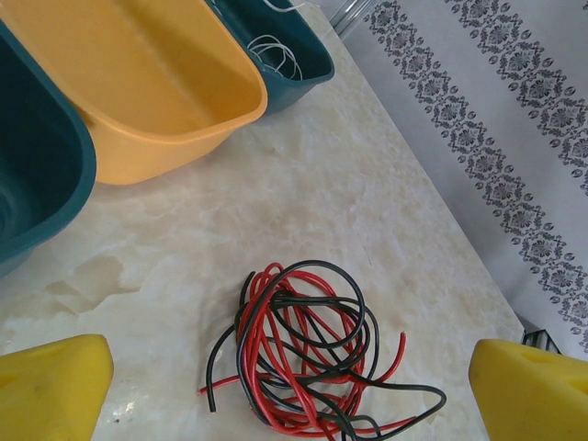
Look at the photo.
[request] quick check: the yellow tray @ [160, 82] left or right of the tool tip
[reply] For the yellow tray @ [160, 82], it's left.
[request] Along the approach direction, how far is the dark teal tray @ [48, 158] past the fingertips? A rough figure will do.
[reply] Around 10 centimeters to go.
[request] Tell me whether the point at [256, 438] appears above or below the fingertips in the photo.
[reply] The point at [256, 438] appears below the fingertips in the photo.
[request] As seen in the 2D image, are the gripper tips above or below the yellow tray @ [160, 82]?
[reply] The gripper tips appear below the yellow tray @ [160, 82] in the 2D image.
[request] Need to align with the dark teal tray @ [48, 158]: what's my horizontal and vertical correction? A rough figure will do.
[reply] Roughly 12 centimeters to the left and 3 centimeters up.
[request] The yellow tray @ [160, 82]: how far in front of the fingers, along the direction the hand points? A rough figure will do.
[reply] 25 centimeters ahead.
